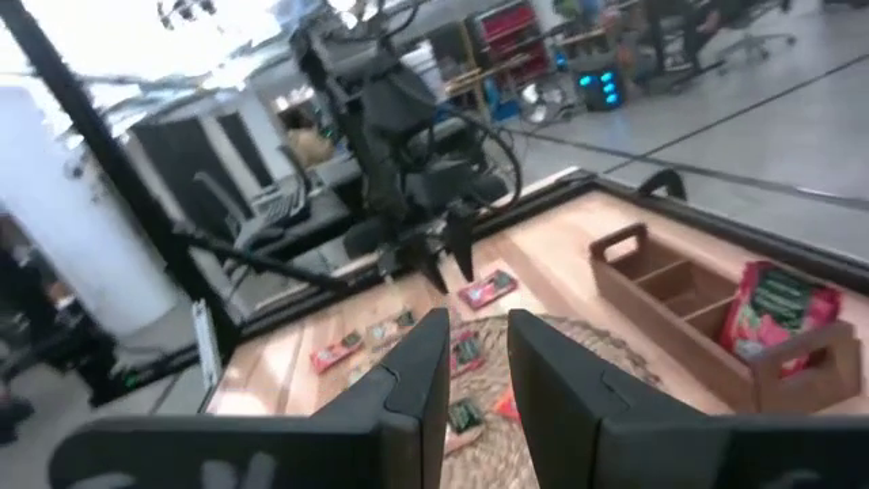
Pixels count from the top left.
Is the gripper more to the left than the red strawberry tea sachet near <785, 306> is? yes
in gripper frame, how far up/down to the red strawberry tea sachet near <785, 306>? down 3.8 inches
